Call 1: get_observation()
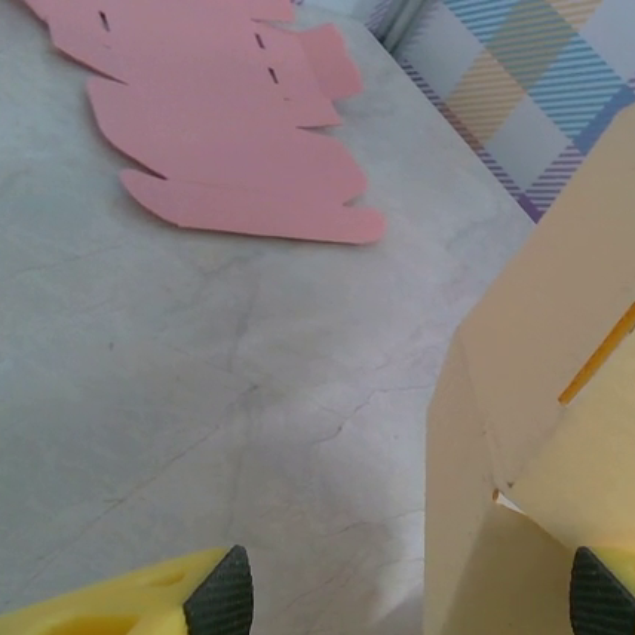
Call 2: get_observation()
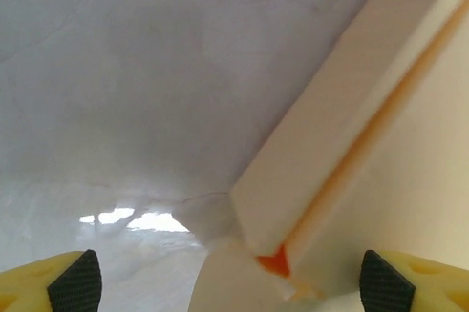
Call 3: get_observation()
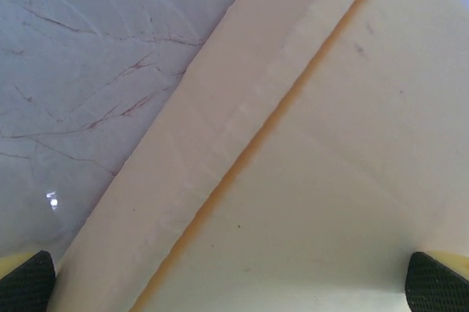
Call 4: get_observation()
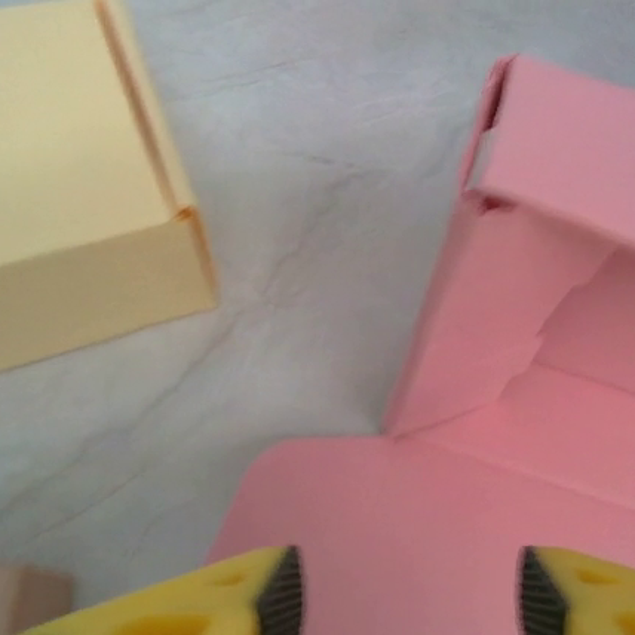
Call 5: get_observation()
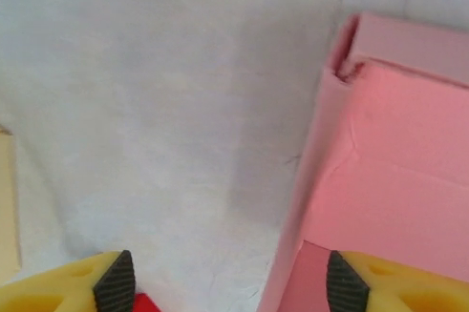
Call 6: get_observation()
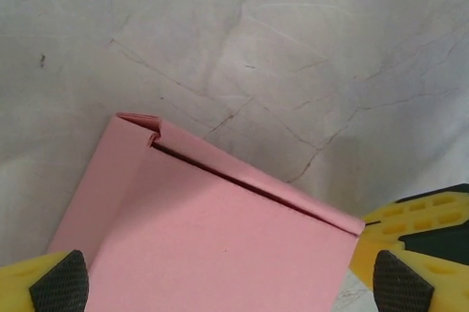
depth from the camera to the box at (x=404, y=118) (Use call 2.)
9.1 cm or so.

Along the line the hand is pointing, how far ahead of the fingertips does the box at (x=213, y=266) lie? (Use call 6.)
Estimated 1.9 cm.

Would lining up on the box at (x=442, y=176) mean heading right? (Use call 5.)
yes

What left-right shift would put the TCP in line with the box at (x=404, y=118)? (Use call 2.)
Roughly 4.3 cm right for the box at (x=404, y=118).

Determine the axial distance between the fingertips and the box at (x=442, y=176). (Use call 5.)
About 3.7 cm, forward only.

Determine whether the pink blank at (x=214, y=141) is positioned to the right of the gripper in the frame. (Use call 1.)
no

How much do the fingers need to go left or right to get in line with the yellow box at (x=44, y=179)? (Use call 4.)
Roughly 10.1 cm left.

